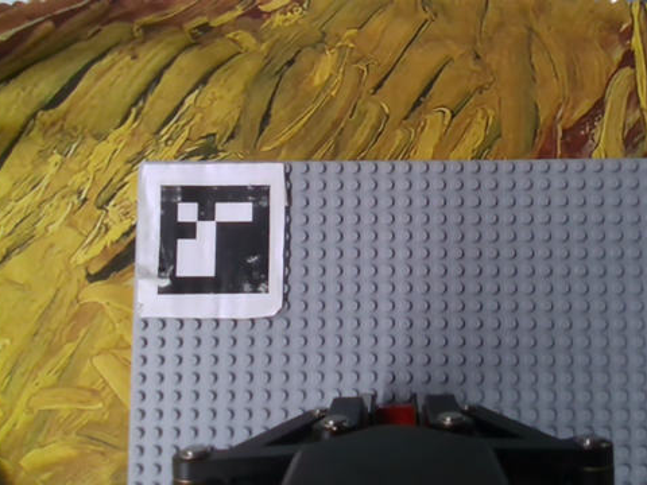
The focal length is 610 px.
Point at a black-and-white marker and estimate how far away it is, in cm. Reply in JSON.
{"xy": [209, 209], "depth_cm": 28.0}
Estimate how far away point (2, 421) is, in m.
0.274
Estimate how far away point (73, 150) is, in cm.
28.7
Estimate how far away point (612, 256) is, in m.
0.276
